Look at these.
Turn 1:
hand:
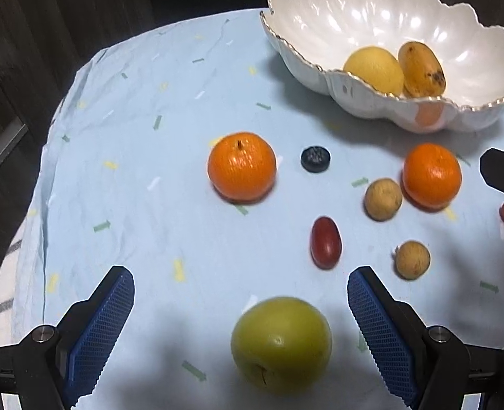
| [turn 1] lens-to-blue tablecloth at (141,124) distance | 27.4 cm. |
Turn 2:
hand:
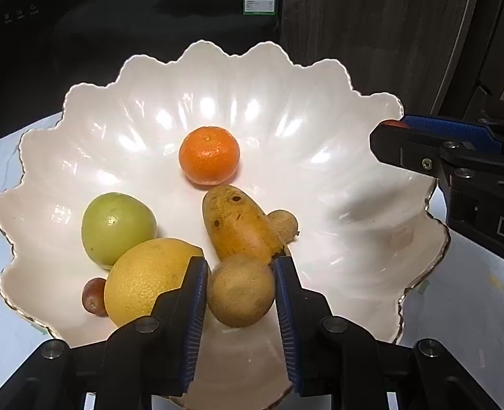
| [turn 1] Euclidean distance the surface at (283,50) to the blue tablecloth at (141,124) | 14.3 cm. |
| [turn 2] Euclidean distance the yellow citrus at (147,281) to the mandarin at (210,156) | 10.8 cm. |
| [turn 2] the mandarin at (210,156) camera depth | 21.7 cm. |
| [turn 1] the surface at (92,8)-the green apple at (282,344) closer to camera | The green apple at (282,344). |
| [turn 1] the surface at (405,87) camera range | 25.8 cm. |
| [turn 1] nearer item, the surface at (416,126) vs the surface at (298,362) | The surface at (298,362). |
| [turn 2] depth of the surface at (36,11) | 32.1 cm. |
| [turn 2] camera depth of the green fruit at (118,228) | 16.6 cm. |
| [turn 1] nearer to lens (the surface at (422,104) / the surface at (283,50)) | The surface at (422,104). |
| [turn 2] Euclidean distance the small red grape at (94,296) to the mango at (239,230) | 8.7 cm. |
